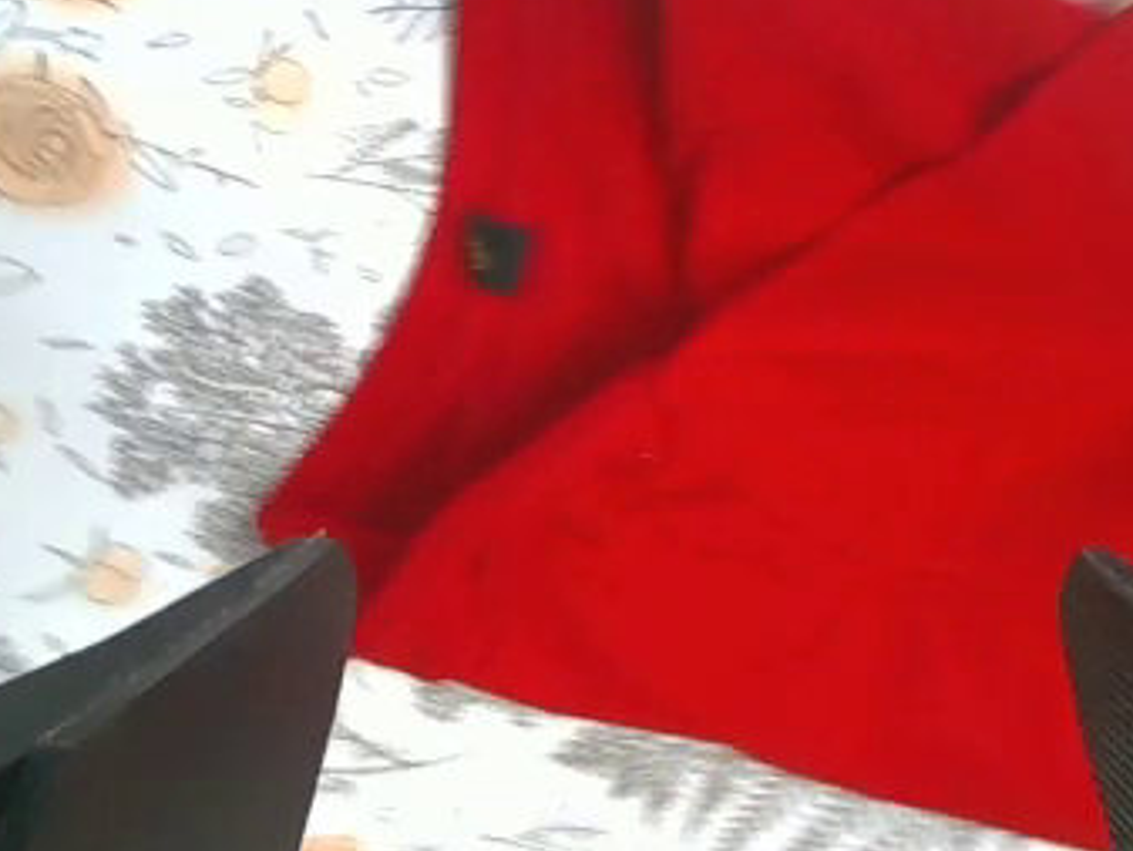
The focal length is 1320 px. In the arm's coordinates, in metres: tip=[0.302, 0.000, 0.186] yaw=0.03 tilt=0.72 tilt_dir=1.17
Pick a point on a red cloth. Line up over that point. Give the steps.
Red cloth: pixel (916, 294)
Where the gripper would land: (448, 327)
Gap right in the image ~ 0.116 m
Gap up in the image ~ 0.005 m
Image right, in the arm's axes = (cos(yaw), sin(yaw)) = (cos(0.03), sin(0.03)) = (1.000, 0.030)
Image up, in the arm's axes = (-sin(yaw), cos(yaw)) = (-0.030, 1.000)
Move = gap right * image right + gap up * image up = 0.116 * (1.000, 0.030) + 0.005 * (-0.030, 1.000) = (0.116, 0.008) m
New position = tip + move = (0.302, 0.000) + (0.116, 0.008) = (0.418, 0.008) m
Distance to move = sqrt(0.116**2 + 0.008**2) = 0.116 m
Lined up before moving (within 0.02 m)? 0.116 >= 0.02, so no
